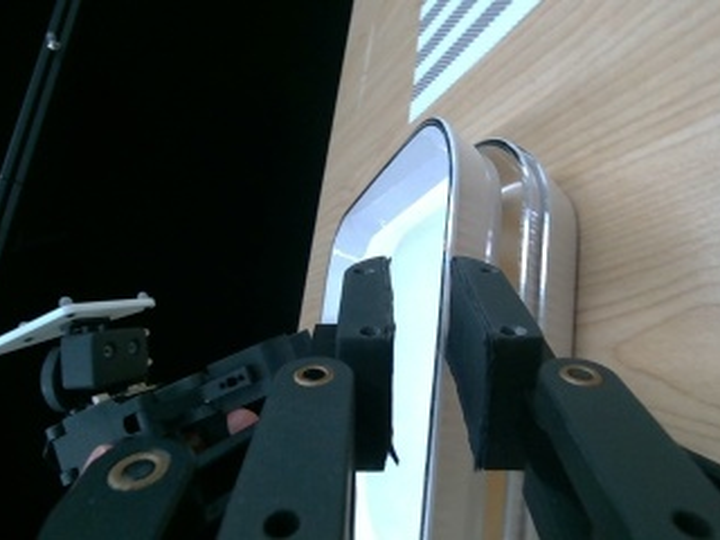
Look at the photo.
Seen from the camera, the spot at <550, 97> lies at a depth of 0.166 m.
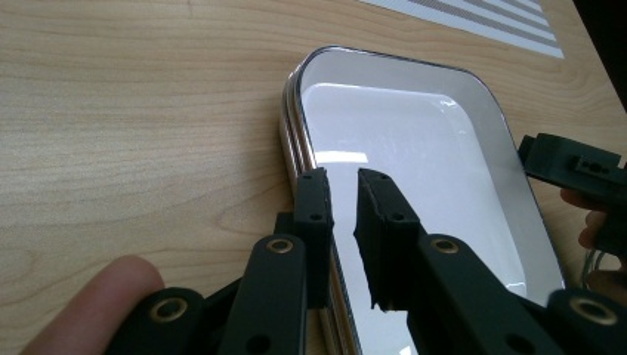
Seen from the camera, the spot at <166, 308> lies at a depth of 0.056 m.
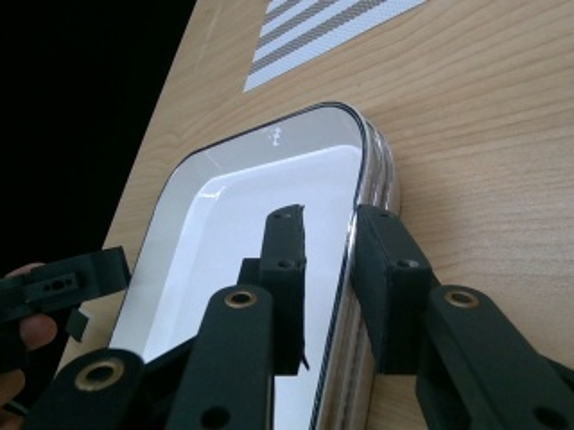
Seen from the camera, the spot at <452, 29> lies at a depth of 0.154 m.
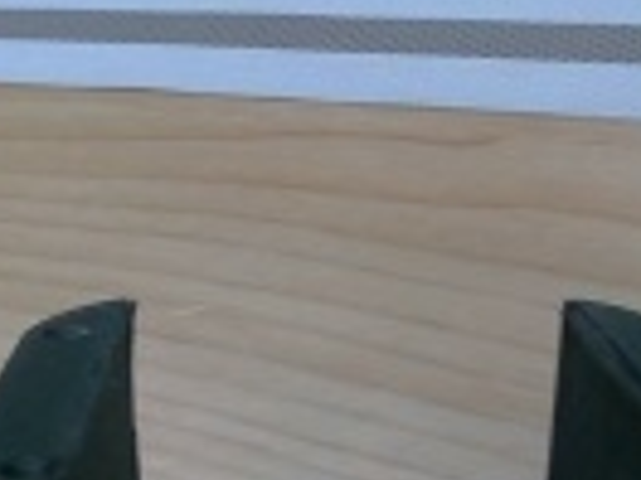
Seen from the camera, the spot at <502, 259> lies at a depth of 0.186 m.
